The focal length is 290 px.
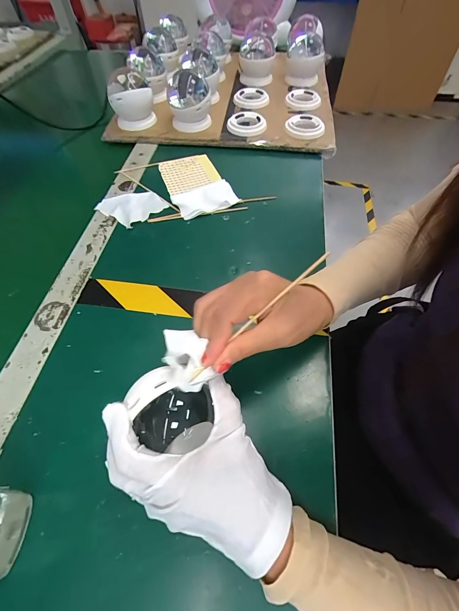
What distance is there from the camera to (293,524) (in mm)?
192

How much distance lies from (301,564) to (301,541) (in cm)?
1.1

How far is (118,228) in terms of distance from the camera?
419mm

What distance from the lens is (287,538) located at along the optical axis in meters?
0.186

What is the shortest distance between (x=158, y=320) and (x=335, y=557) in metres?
0.257

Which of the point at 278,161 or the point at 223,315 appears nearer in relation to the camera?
the point at 223,315

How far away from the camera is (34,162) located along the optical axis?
1.111 m

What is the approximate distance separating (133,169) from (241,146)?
0.202 meters

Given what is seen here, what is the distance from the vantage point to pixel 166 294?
35.3cm

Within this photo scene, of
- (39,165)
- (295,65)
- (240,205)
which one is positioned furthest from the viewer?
(39,165)

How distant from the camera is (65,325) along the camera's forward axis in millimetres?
334

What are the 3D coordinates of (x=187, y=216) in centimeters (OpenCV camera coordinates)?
(-6.1, -13.0, 42.7)

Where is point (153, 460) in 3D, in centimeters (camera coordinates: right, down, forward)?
(-4.9, 10.1, 18.9)

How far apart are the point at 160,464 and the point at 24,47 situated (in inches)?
56.99

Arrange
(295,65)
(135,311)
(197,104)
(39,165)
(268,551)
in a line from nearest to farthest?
(268,551)
(135,311)
(197,104)
(295,65)
(39,165)

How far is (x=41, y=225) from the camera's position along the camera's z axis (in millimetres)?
1295

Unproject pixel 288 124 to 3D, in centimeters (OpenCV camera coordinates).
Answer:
(10.9, -33.7, 54.4)

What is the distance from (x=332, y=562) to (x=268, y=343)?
14.3 cm

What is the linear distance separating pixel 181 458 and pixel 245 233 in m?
0.326

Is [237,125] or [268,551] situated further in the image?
[237,125]

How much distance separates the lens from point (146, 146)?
1.788 ft

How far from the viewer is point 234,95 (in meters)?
0.618

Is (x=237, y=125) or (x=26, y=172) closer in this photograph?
(x=237, y=125)
